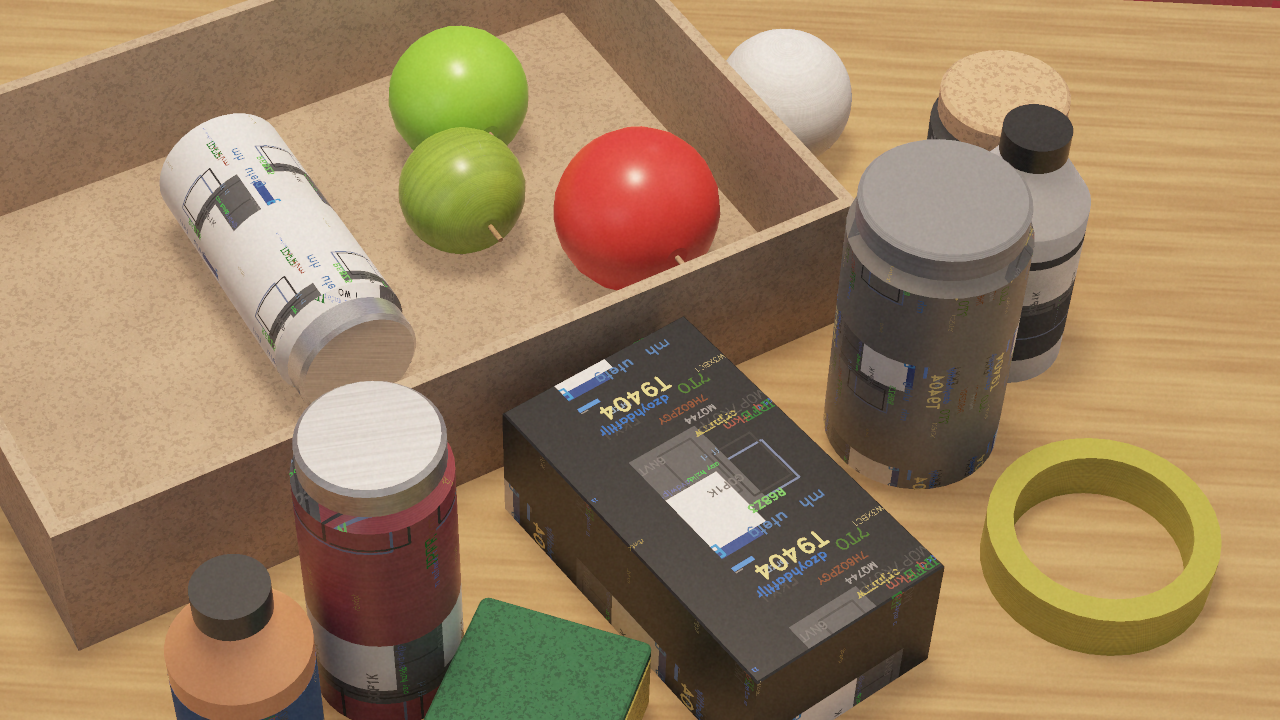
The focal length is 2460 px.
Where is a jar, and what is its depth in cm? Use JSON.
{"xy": [927, 312], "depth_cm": 99.2}
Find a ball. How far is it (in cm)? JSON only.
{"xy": [798, 83], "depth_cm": 117.1}
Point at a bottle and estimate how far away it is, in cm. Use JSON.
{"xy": [241, 648], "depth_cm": 89.6}
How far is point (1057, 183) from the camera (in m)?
1.05
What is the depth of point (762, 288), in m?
1.10
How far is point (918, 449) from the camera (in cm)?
105.4
